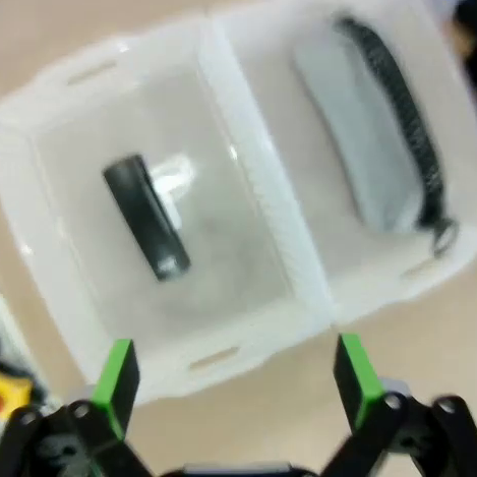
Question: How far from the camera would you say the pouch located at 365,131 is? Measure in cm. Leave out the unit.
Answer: 30.2

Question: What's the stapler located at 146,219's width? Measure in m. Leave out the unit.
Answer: 0.034

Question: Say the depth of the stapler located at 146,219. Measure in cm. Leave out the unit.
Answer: 30.2

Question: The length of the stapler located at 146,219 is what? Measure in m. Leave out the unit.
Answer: 0.112

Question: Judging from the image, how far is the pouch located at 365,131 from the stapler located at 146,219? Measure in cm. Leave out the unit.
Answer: 20.4

